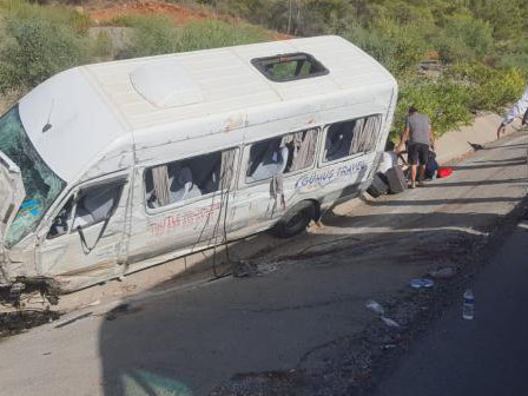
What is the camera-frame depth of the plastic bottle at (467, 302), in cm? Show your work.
Opposite edges: (468, 288), (468, 320)
Physical span across the view ≈ 28.4 cm
Apparent span = 320 − 288 = 32 px
Focal length ≈ 600 px
Distance from the camera = focal length × physical span ÷ apparent span = 600 × 28.4 ÷ 32 = 532.5 cm
